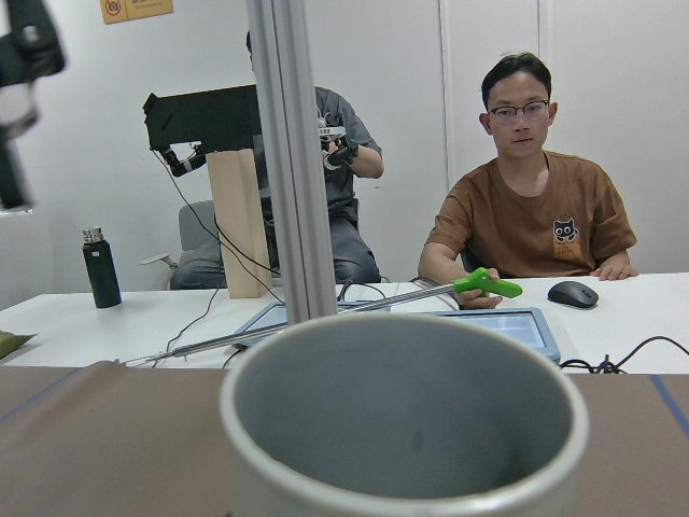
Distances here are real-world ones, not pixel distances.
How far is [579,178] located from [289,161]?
1.094 metres

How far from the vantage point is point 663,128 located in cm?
220.1

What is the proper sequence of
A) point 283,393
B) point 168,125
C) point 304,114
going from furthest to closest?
point 168,125, point 304,114, point 283,393

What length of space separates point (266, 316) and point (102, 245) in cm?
58.4

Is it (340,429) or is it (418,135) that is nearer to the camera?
(340,429)

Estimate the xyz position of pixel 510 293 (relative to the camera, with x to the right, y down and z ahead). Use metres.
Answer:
(0.348, 0.077, 1.050)

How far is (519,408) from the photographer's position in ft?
0.444

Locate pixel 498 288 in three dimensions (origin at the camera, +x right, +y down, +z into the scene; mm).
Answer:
(318, 65, 1035)

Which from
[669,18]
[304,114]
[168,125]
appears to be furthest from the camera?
[669,18]

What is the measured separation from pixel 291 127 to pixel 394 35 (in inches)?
76.54

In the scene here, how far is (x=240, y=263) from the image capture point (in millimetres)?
1337

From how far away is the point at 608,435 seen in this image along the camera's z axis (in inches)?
19.10

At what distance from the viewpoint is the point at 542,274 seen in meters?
1.425

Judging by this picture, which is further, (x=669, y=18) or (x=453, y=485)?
(x=669, y=18)

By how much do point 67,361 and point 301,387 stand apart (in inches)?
43.41

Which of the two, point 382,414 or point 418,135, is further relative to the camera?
point 418,135

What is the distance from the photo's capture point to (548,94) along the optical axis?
1314 millimetres

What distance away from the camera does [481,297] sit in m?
1.046

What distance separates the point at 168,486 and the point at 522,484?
0.474 m

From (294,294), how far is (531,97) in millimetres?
964

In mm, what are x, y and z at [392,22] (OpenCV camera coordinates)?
(212, -1071, 2270)

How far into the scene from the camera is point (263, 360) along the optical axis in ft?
0.465

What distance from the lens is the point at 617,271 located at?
1.190 meters
